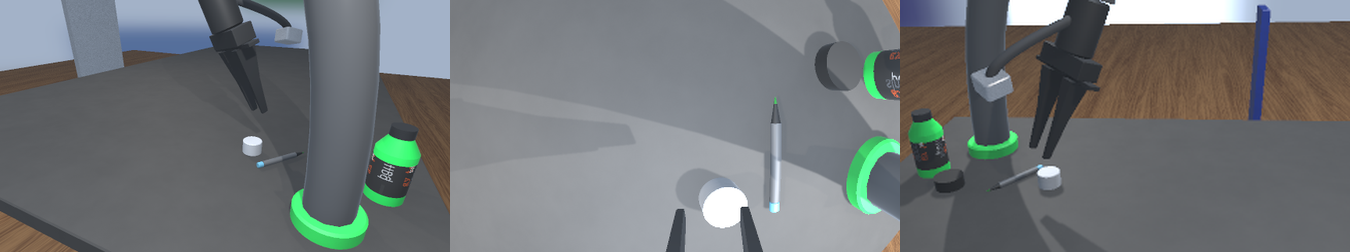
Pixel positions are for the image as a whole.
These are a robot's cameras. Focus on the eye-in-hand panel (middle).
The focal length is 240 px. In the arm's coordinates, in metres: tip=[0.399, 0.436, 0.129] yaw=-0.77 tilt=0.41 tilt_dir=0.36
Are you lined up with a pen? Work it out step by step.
Pen: at (775, 159)
Where the gripper would land: (695, 172)
Offset right in the picture ≈ 0.067 m
Offset up in the picture ≈ 0.007 m
Picture right, in the arm's axes = (cos(yaw), sin(yaw)) = (cos(-0.77), sin(-0.77)) = (0.718, -0.696)
Picture up, in the arm's axes = (-sin(yaw), cos(yaw)) = (0.696, 0.718)
Move = offset right × picture right + offset up × picture up = 0.067 × (0.718, -0.696) + 0.007 × (0.696, 0.718) = (0.053, -0.042) m
Target = tip + move = (0.399, 0.436) + (0.053, -0.042) = (0.452, 0.394) m
Length of the move = √(0.053² + (-0.042)²) = 0.068 m
Lined up (within 0.02 m)? 0.068 ≥ 0.02, so no
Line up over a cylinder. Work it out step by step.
Cylinder: at (722, 202)
Where the gripper would land: (695, 172)
Offset right in the picture ≈ 0.017 m
Offset up in the picture ≈ -0.017 m
Picture right, in the arm's axes = (cos(yaw), sin(yaw)) = (cos(-0.77), sin(-0.77)) = (0.718, -0.696)
Picture up, in the arm's axes = (-sin(yaw), cos(yaw)) = (0.696, 0.718)
Move = offset right × picture right + offset up × picture up = 0.017 × (0.718, -0.696) + (-0.017) × (0.696, 0.718) = (0.000, -0.024) m
Target = tip + move = (0.399, 0.436) + (0.000, -0.024) = (0.399, 0.412) m
Length of the move = √(0.000² + (-0.024)²) = 0.024 m
Lined up to begin with (within 0.02 m)? 0.024 ≥ 0.02, so no
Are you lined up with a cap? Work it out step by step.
Cap: at (838, 66)
Where the gripper would land: (695, 172)
Offset right in the picture ≈ 0.127 m
Offset up in the picture ≈ 0.087 m
Picture right, in the arm's axes = (cos(yaw), sin(yaw)) = (cos(-0.77), sin(-0.77)) = (0.718, -0.696)
Picture up, in the arm's axes = (-sin(yaw), cos(yaw)) = (0.696, 0.718)
Move = offset right × picture right + offset up × picture up = 0.127 × (0.718, -0.696) + 0.087 × (0.696, 0.718) = (0.152, -0.026) m
Target = tip + move = (0.399, 0.436) + (0.152, -0.026) = (0.551, 0.410) m
Length of the move = √(0.152² + (-0.026)²) = 0.154 m
Lined up (within 0.02 m)? 0.154 ≥ 0.02, so no
